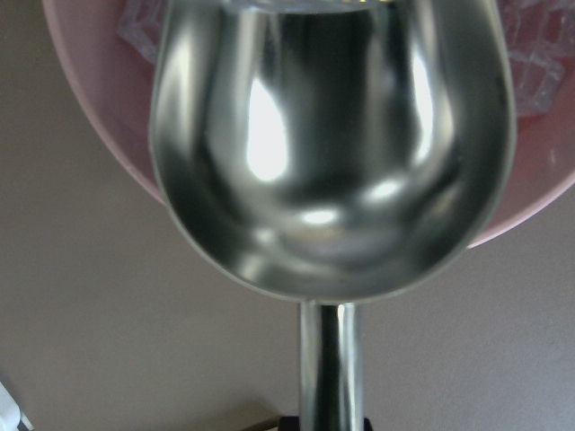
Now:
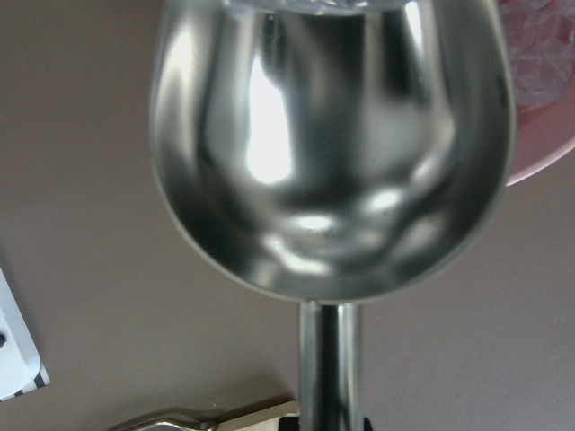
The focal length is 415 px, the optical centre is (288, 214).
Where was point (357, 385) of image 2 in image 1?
on the gripper
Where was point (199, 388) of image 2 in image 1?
[186, 419]
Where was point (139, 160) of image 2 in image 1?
[79, 195]
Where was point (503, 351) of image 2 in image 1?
[497, 355]
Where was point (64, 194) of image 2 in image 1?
[3, 240]
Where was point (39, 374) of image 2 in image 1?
[20, 422]
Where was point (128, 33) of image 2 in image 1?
[36, 49]
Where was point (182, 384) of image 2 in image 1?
[168, 418]
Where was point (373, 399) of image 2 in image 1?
[365, 413]
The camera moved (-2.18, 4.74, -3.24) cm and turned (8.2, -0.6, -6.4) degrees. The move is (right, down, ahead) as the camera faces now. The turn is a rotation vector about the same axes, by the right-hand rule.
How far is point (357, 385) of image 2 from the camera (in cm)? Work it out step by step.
In image 1: it moves with the camera, so can't triangulate
Depth ≈ 9.6 cm
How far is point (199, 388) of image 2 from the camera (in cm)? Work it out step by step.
In image 1: (186, 419)
Lens distortion: small
Corrected for the turn = (186, 419) rotated by (-8.2, 0.6, 6.4) degrees = (155, 484)
Parallax in y = 484 − 388 = 96 px
Pixels from centre = 484 − 214 = 270 px
Depth = (focal length × move down − pixels from centre × move ahead) / parallax = (415 × 4.74 − 270 × (-3.24)) / 96 = (1967.1 − (-874.8)) / 96 = 2841.9 / 96 = 29.6 cm
